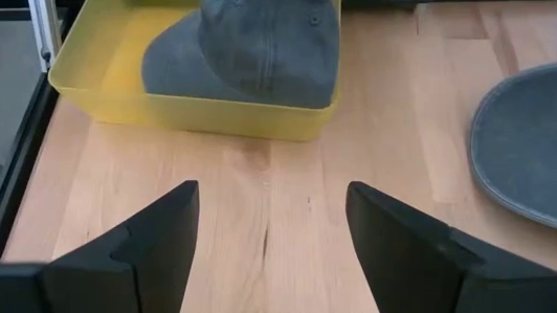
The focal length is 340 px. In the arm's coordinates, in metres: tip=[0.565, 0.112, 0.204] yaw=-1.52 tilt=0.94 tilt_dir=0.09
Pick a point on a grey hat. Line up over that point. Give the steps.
Grey hat: pixel (250, 51)
Spot straight below the gripper: (266, 303)
Offset right in the picture ≈ -0.006 m
Offset up in the picture ≈ 0.171 m
Picture right, in the arm's axes = (cos(yaw), sin(yaw)) = (cos(-1.52), sin(-1.52)) = (0.051, -0.999)
Picture up, in the arm's axes = (-sin(yaw), cos(yaw)) = (0.999, 0.051)
Move = offset right * picture right + offset up * picture up = -0.006 * (0.051, -0.999) + 0.171 * (0.999, 0.051) = (0.171, 0.015) m
New position = tip + move = (0.565, 0.112) + (0.171, 0.015) = (0.736, 0.127) m
Length of the move = sqrt(0.171^2 + 0.015^2) = 0.172 m
Already lined up (within 0.02 m)? 0.172 >= 0.02, so no
